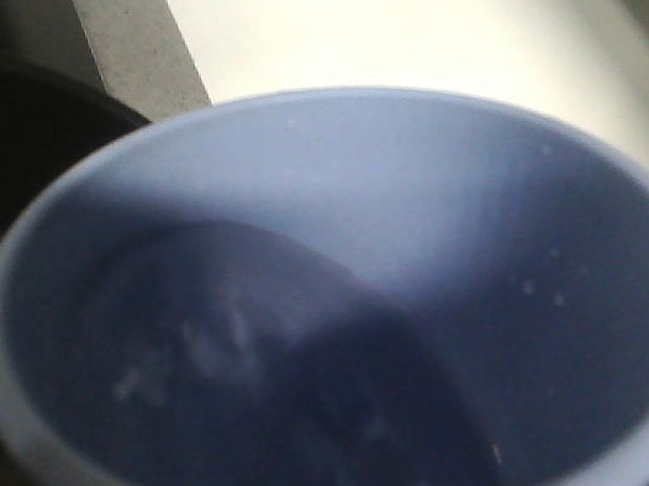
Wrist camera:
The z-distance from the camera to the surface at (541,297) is 11.3 centimetres.
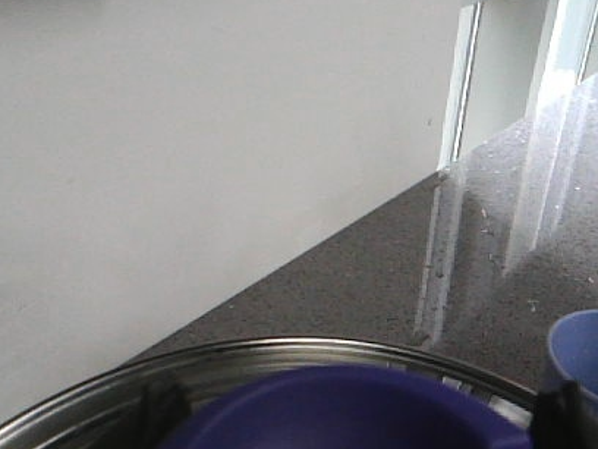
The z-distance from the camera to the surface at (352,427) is 11.0 centimetres.
